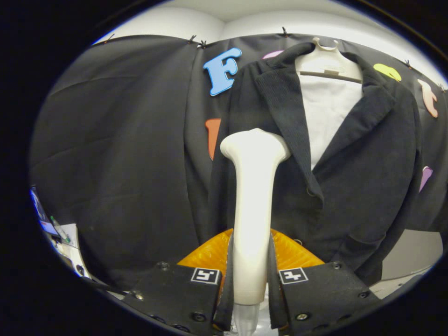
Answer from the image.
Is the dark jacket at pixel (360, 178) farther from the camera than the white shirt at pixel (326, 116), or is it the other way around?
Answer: the white shirt
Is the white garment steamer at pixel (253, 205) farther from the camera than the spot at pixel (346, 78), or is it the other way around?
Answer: the spot at pixel (346, 78)
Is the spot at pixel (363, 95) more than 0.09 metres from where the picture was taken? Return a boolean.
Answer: true
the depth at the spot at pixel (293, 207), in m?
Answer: 0.225 metres
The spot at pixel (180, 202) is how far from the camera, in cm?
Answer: 96.6 centimetres
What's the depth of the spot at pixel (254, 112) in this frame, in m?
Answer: 0.246 metres
